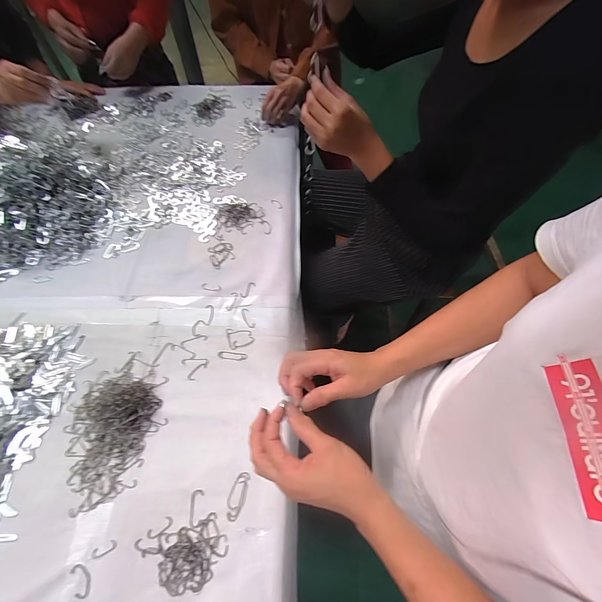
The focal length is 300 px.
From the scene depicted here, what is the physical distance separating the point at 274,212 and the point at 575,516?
2.085 feet

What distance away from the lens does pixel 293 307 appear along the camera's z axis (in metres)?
0.565

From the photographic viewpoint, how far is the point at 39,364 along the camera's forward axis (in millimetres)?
510

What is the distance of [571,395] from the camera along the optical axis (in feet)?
0.580

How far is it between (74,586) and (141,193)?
70.3 centimetres

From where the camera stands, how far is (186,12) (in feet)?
5.628

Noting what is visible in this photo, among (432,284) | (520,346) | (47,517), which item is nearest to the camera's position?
(520,346)

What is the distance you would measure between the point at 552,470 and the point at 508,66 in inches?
18.28

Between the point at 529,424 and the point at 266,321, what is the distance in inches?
16.30

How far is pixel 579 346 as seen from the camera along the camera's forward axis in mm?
178

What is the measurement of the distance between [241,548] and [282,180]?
0.695 m

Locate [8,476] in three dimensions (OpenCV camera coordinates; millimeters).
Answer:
(-429, 257, 439)

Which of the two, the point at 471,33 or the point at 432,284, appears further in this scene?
the point at 432,284

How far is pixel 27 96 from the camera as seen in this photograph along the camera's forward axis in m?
0.634

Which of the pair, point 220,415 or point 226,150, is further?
point 226,150

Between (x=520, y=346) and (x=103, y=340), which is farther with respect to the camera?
(x=103, y=340)

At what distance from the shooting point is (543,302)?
0.703 feet

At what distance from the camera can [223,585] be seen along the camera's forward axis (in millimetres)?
373

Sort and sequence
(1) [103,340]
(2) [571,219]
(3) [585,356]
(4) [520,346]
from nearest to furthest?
(3) [585,356], (4) [520,346], (2) [571,219], (1) [103,340]

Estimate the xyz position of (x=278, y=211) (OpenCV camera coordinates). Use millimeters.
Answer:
(-51, -201, 674)

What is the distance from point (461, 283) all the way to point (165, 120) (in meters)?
0.884

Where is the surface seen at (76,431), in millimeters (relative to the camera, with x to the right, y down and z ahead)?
(-348, 203, 465)

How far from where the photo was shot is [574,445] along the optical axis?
16.8 centimetres
